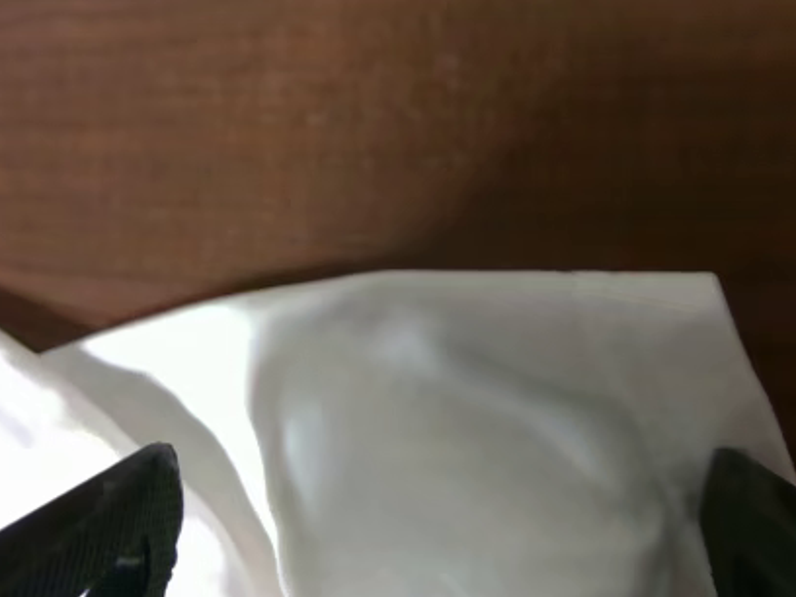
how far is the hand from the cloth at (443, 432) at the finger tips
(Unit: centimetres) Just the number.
1.4

